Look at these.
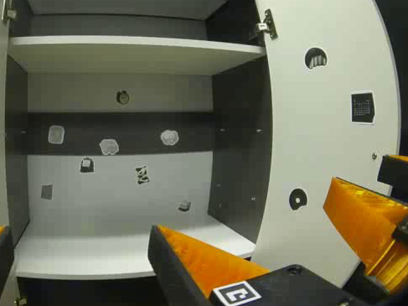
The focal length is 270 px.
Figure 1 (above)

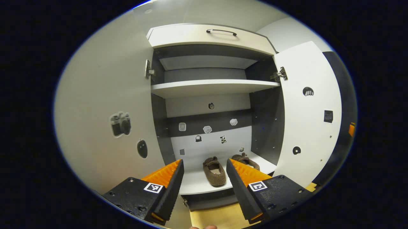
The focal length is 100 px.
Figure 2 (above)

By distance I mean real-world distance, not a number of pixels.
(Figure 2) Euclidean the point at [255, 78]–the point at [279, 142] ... 42.7 centimeters
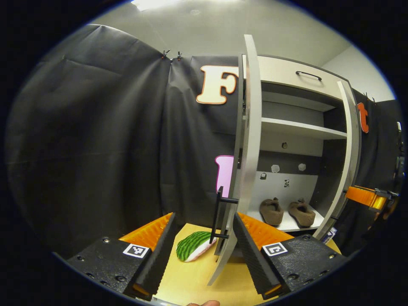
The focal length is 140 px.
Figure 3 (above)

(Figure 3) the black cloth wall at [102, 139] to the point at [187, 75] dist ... 72.6 centimeters
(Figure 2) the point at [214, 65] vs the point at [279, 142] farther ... the point at [214, 65]
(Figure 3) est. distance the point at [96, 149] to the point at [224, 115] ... 68.6 centimeters
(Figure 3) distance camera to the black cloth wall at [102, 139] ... 42.9 centimeters
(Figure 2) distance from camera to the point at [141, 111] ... 20.2 centimeters
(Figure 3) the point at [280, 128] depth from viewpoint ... 51.4 centimeters
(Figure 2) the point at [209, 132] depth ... 60.7 centimeters
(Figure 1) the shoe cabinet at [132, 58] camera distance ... 52.7 centimeters
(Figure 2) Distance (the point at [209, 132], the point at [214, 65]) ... 45.7 centimeters
